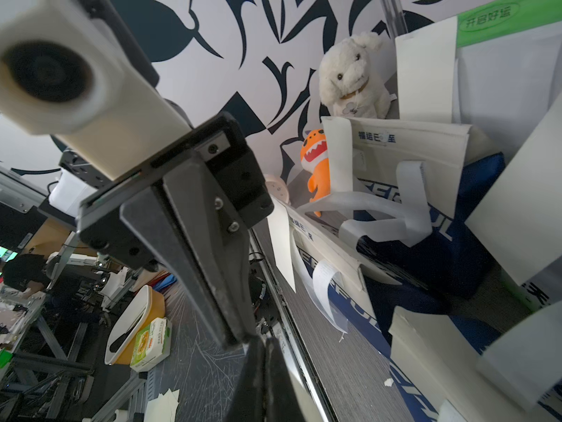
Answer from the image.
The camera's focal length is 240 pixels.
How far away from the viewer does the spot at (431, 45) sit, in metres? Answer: About 0.311 m.
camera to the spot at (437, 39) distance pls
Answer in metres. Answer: About 0.304 m.
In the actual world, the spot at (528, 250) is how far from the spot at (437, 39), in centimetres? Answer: About 25.3 cm.
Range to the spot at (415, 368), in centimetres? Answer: About 16.5 cm.
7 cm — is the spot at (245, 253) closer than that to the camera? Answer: No.
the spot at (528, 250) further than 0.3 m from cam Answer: No.
